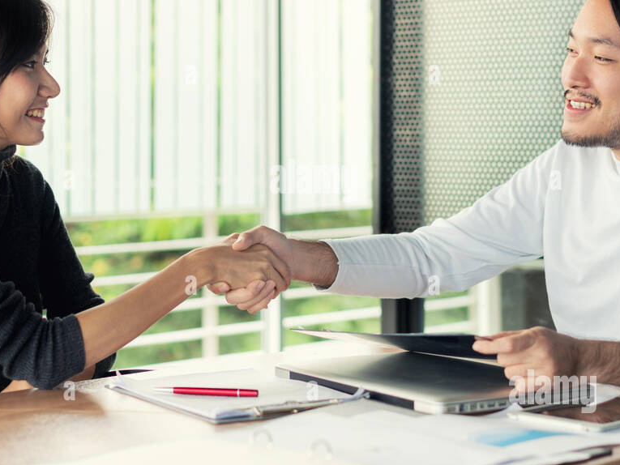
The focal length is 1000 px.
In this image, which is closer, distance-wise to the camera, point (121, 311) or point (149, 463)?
point (149, 463)

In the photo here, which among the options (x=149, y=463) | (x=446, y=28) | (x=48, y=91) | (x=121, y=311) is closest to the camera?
(x=149, y=463)

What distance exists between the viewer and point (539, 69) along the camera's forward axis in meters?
2.48

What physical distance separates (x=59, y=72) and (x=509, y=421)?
9.33 feet

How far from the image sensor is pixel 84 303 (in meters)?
1.91

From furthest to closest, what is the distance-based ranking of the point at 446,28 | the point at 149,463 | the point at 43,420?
the point at 446,28
the point at 43,420
the point at 149,463

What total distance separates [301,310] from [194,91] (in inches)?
217

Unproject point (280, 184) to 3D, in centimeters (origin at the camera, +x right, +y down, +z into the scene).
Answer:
(-9, -15, 318)

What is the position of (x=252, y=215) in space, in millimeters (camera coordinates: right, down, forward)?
(-499, -151, 8704)

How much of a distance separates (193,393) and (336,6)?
2.52 metres

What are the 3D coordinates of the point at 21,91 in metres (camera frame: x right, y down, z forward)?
(-0.50, -0.24, 1.73)

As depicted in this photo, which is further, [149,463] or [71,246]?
[71,246]

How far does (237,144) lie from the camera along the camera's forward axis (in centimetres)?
403

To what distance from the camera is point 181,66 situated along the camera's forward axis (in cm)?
394

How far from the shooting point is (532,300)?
256 cm

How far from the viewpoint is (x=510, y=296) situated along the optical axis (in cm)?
262

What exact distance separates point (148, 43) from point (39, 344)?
2656 mm

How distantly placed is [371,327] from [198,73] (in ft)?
18.3

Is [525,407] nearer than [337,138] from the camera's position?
Yes

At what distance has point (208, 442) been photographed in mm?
1045

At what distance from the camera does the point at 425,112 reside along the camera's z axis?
9.02ft

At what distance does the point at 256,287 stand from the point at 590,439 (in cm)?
82

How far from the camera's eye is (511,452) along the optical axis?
1.01 meters
